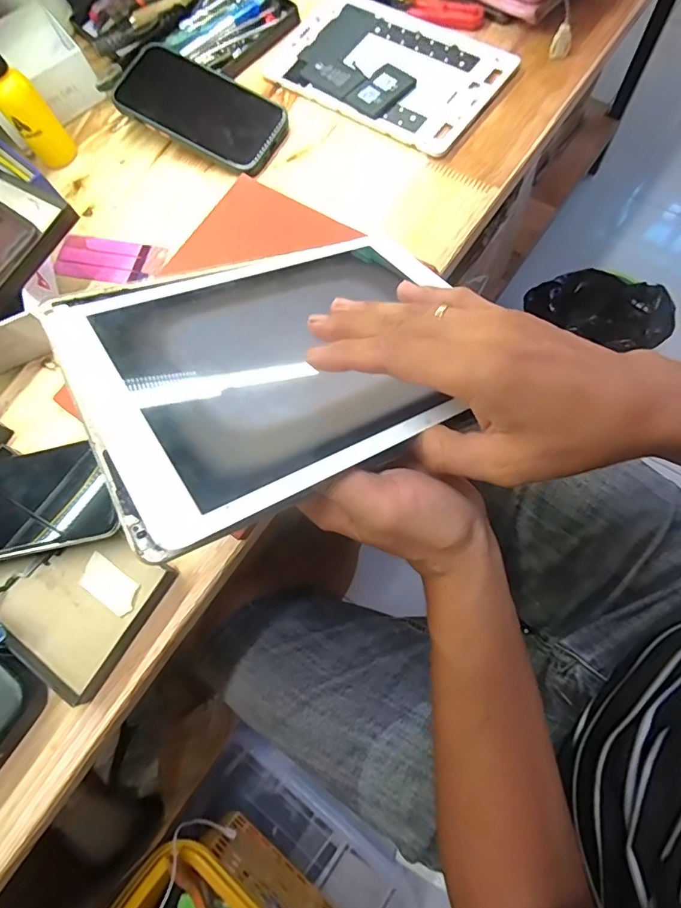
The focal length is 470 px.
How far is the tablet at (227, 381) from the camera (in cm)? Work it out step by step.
Edges: (84, 428), (447, 282)
True size across the view ≈ 21.6 cm
Apparent size = √((447 − 84)² + (428 − 282)²) = 391 px
Depth = focal length × true size ÷ apparent size = 470 × 21.6 ÷ 391 = 26.0 cm
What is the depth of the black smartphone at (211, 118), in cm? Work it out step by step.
Edges: (125, 70), (275, 151)
True size across the view ≈ 15.2 cm
Apparent size = √((275 − 125)² + (151 − 70)²) = 170 px
Depth = focal length × true size ÷ apparent size = 470 × 15.2 ÷ 170 = 42.0 cm
